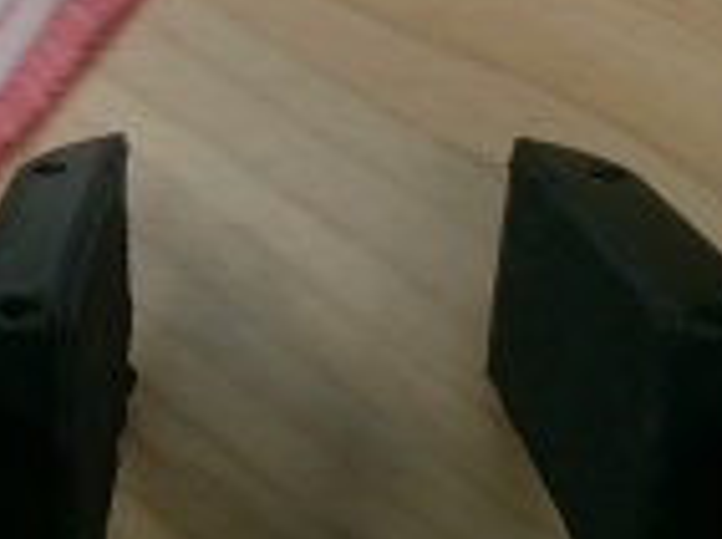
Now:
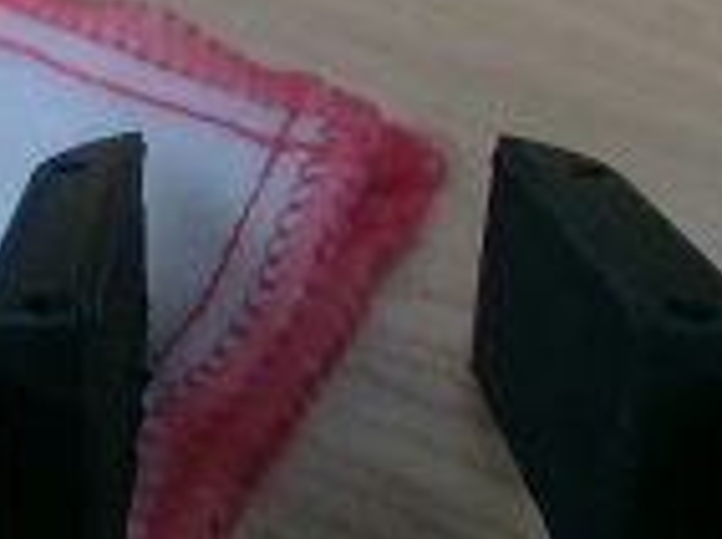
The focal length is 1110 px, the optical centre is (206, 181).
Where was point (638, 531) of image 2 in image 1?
on the gripper
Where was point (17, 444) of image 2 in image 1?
on the gripper
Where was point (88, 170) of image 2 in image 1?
on the gripper
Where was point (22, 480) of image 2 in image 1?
on the gripper
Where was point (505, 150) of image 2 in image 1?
on the gripper
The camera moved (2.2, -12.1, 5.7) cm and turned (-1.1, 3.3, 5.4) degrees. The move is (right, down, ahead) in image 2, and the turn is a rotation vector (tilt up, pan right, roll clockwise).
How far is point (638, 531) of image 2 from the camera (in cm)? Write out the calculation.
Match in image 1: it moves with the camera, so can't triangulate
Depth ~ 7.2 cm
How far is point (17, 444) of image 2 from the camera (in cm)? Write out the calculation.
Match in image 1: it moves with the camera, so can't triangulate
Depth ~ 7.2 cm
